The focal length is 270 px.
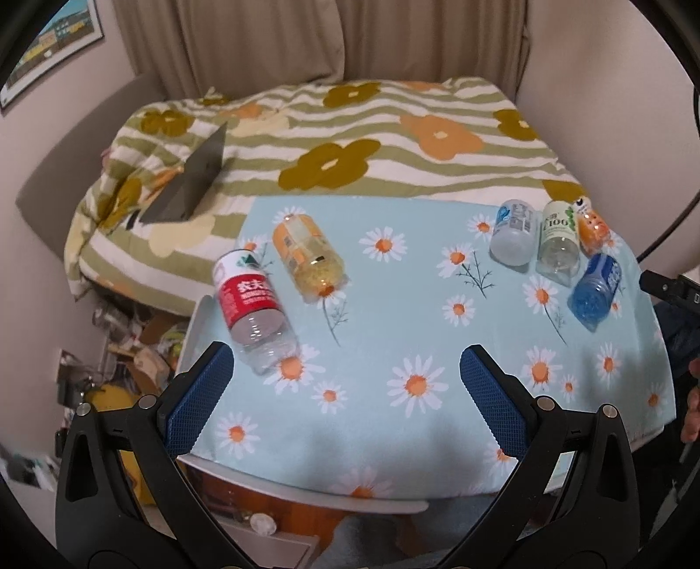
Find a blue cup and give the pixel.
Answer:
[597,289]

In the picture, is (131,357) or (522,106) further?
(522,106)

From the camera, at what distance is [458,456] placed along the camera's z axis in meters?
0.206

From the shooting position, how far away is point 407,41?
3.315ft

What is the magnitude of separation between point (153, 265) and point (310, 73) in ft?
3.892

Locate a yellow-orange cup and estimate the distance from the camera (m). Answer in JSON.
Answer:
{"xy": [309, 258], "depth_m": 0.282}

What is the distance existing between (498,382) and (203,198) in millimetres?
888

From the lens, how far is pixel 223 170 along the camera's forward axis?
833 mm

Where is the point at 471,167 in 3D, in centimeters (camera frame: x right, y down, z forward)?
(37.2, -30.3, 71.2)

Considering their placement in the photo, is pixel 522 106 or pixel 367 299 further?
pixel 522 106

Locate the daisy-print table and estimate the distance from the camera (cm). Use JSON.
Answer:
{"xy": [394, 420], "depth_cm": 23.7}

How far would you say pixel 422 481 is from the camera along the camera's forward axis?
0.196 m

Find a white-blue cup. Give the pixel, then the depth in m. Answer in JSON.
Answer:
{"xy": [514, 239], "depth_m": 0.284}

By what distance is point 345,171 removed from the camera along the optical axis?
706mm

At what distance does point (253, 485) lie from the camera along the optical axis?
0.180 m

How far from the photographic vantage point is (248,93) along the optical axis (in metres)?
1.284

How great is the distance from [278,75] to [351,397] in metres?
1.529

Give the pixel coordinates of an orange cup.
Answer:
[593,230]

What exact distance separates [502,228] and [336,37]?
1214mm

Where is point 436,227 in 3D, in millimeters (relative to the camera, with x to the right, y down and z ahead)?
(126, -58, 365)

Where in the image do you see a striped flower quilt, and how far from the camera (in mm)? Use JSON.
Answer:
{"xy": [350, 131], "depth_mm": 824}

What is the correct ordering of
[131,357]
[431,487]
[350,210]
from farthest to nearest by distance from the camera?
1. [131,357]
2. [350,210]
3. [431,487]

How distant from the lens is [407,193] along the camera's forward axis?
25.02 inches
